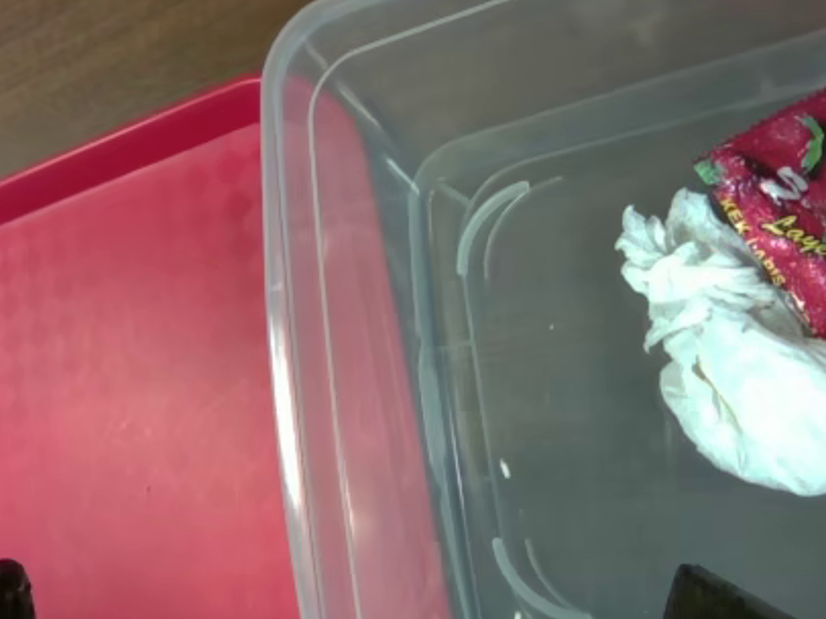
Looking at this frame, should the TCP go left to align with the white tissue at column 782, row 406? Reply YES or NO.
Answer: NO
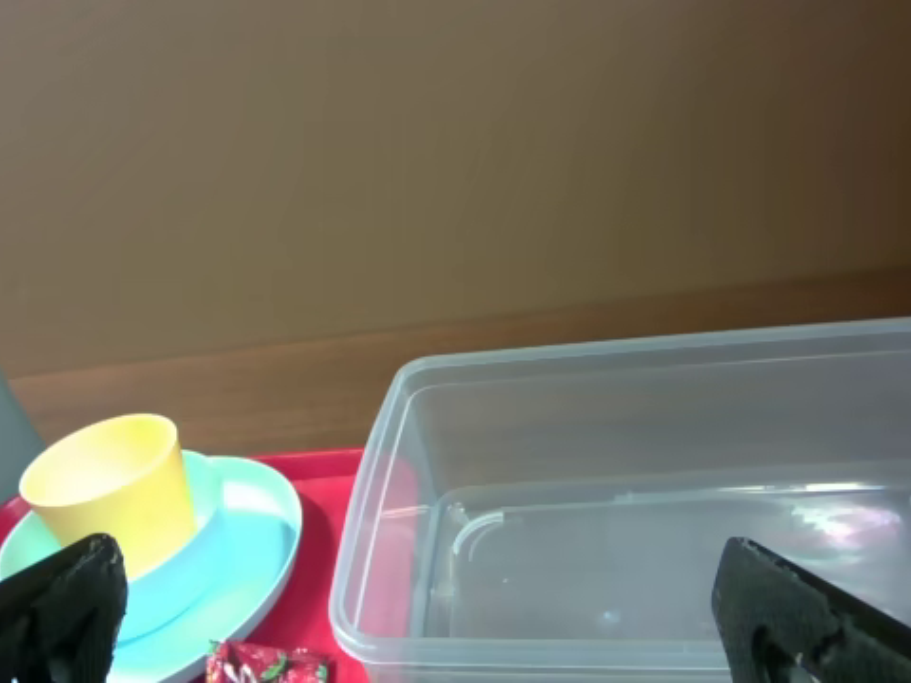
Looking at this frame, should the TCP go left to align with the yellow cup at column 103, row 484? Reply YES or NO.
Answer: YES
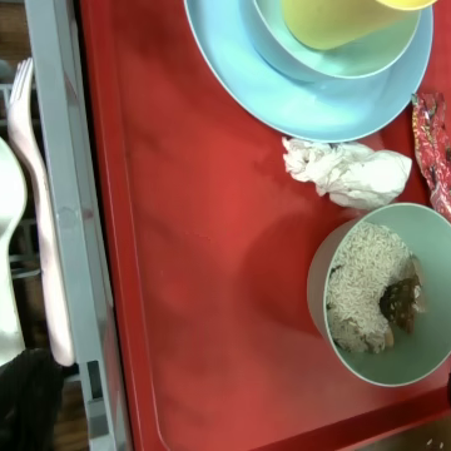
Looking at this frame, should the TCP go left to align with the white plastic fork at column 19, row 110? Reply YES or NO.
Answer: YES
